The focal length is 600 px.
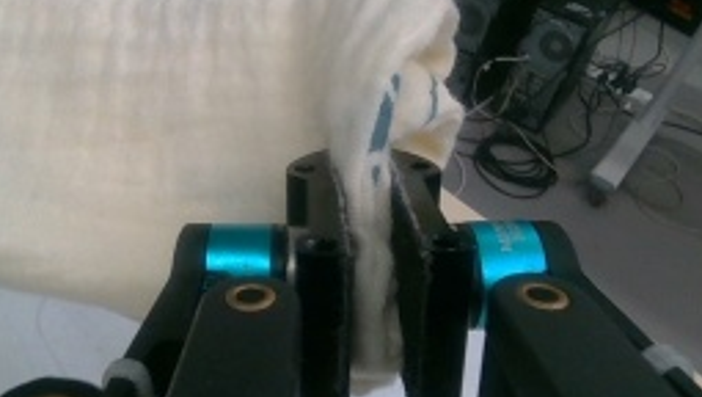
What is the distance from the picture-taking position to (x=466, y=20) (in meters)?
1.580

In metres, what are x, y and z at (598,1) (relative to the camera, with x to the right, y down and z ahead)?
(0.664, -0.533, 1.659)

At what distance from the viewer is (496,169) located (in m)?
1.590

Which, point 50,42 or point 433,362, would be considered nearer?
point 433,362

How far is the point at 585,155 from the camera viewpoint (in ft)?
5.688

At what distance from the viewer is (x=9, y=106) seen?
0.421 feet

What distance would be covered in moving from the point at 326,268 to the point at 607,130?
1.936m

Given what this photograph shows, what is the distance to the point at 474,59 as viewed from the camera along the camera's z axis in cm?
161.4

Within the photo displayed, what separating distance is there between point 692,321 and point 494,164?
1.841 ft

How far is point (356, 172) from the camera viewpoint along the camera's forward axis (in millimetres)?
94

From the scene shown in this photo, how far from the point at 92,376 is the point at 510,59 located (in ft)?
4.859

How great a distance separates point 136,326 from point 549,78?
59.58 inches

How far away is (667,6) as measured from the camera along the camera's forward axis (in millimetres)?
2526

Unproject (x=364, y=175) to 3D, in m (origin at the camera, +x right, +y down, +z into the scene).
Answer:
(0.002, -0.004, 0.094)

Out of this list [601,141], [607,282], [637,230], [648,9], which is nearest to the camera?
[607,282]

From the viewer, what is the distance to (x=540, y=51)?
1.607 metres

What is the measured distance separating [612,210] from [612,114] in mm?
474

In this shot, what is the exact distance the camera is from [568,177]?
1.639 meters

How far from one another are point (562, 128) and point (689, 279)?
0.556 metres

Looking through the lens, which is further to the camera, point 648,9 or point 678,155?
point 648,9

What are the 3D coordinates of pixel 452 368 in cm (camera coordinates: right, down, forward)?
(1.4, 2.3, 8.3)

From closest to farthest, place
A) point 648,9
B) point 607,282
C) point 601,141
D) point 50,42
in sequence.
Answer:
point 50,42, point 607,282, point 601,141, point 648,9
